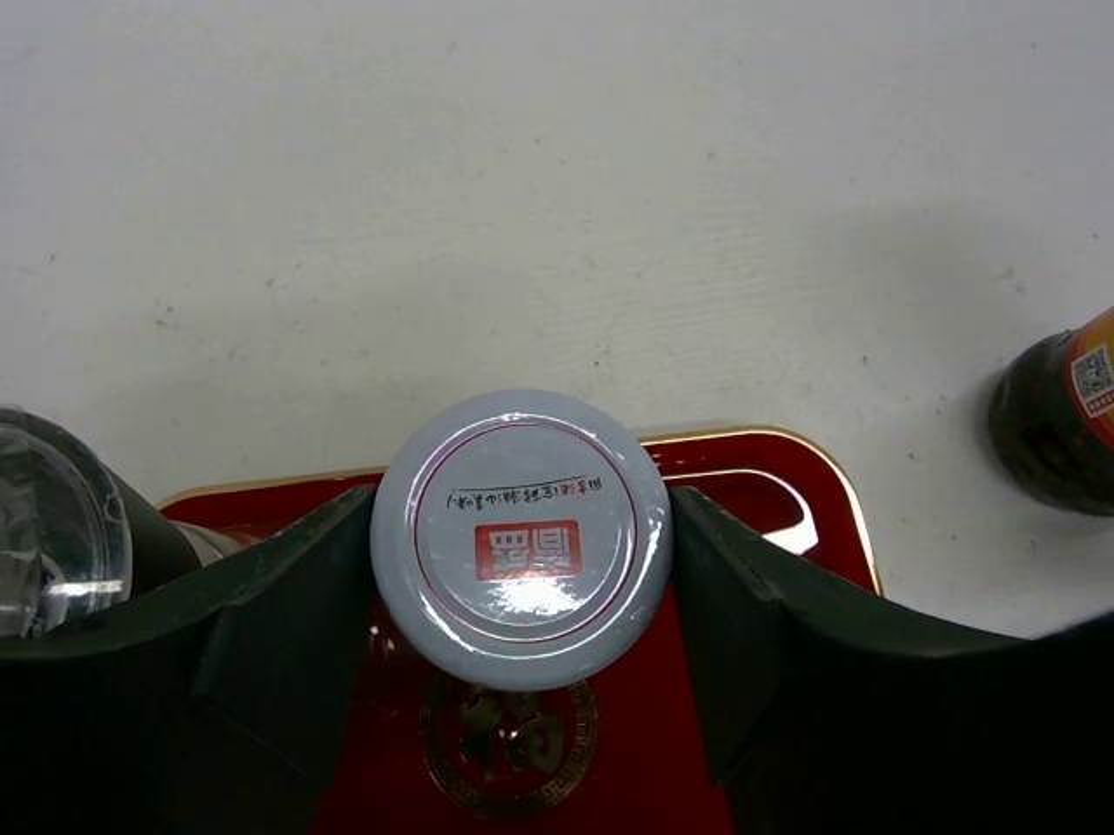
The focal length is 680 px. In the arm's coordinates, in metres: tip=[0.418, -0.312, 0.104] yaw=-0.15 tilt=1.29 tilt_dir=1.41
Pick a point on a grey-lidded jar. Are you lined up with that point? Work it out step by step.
Grey-lidded jar: pixel (524, 529)
Going straight down, the gripper lands at: (522, 502)
Offset right in the picture ≈ 0.001 m
Offset up in the picture ≈ -0.010 m
Picture right, in the arm's axes = (cos(yaw), sin(yaw)) = (cos(-0.15), sin(-0.15)) = (0.989, -0.149)
Picture up, in the arm's axes = (-sin(yaw), cos(yaw)) = (0.149, 0.989)
Move = offset right × picture right + offset up × picture up = 0.001 × (0.989, -0.149) + (-0.010) × (0.149, 0.989) = (-0.001, -0.010) m
New position = tip + move = (0.418, -0.312) + (-0.001, -0.010) = (0.417, -0.322) m
Distance to move = √((-0.001)² + (-0.010)²) = 0.010 m
Lined up (within 0.02 m)? 0.010 < 0.02, so yes
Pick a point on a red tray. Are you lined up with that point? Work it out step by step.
Red tray: pixel (597, 755)
Going straight down, the gripper lands at: (522, 502)
Offset right in the picture ≈ 0.023 m
Offset up in the picture ≈ -0.054 m
Picture right, in the arm's axes = (cos(yaw), sin(yaw)) = (cos(-0.15), sin(-0.15)) = (0.989, -0.149)
Picture up, in the arm's axes = (-sin(yaw), cos(yaw)) = (0.149, 0.989)
Move = offset right × picture right + offset up × picture up = 0.023 × (0.989, -0.149) + (-0.054) × (0.149, 0.989) = (0.015, -0.057) m
New position = tip + move = (0.418, -0.312) + (0.015, -0.057) = (0.433, -0.369) m
Distance to move = √(0.015² + (-0.057)²) = 0.059 m
Lined up (within 0.02 m)? 0.059 ≥ 0.02, so no
